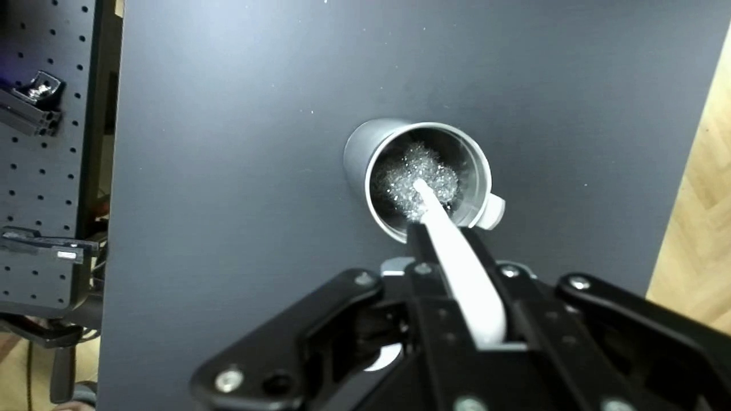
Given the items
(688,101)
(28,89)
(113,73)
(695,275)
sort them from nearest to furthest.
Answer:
(28,89) < (113,73) < (688,101) < (695,275)

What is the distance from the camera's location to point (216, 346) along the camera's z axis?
528 millimetres

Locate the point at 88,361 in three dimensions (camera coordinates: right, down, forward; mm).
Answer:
(-855, 469, 1282)

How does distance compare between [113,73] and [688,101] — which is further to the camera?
[688,101]

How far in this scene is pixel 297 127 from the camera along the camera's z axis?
1.594ft

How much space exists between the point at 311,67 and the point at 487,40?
20.6cm

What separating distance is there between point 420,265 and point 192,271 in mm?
444

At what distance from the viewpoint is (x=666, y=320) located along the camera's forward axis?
10.5cm

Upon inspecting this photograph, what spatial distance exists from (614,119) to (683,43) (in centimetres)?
11.9

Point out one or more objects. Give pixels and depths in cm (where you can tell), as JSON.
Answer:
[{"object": "speckled grey mass", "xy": [423, 165]}, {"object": "dark table", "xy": [228, 228], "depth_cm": 50.1}, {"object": "brush", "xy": [470, 285], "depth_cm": 12.5}, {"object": "flask", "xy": [360, 154]}]

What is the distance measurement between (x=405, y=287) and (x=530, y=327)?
0.039 m

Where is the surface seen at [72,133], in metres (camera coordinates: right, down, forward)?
(-0.326, -0.082, 0.462)

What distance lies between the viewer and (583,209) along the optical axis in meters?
0.538

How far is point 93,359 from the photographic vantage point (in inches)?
50.45

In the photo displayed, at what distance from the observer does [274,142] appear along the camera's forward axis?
487 millimetres

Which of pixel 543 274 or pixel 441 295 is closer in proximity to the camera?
pixel 441 295

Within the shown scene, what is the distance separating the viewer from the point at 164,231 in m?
0.495

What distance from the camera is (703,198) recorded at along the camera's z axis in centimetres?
135.9
